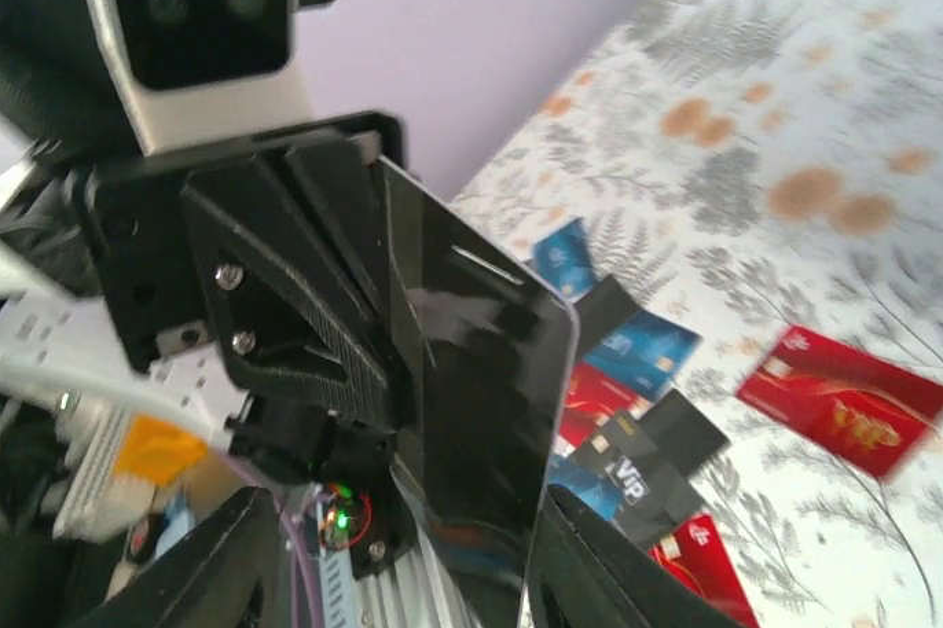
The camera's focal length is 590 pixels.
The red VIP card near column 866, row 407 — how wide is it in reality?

53 mm.

